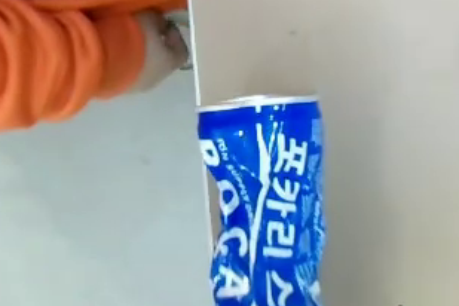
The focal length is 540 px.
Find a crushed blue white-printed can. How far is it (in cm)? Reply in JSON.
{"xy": [263, 268], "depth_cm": 21.2}
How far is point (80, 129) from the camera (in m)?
1.23
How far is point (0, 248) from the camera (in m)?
1.36
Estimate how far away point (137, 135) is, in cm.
119.7
